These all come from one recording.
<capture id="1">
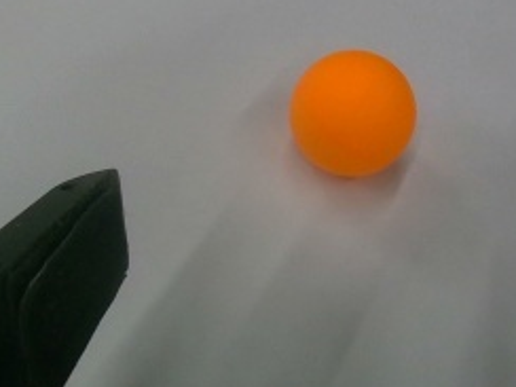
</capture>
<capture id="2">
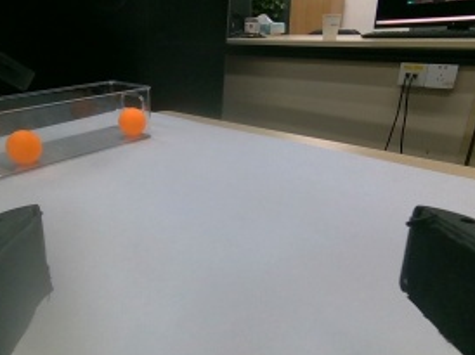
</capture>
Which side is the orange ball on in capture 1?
Right
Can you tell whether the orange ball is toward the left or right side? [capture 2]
Left
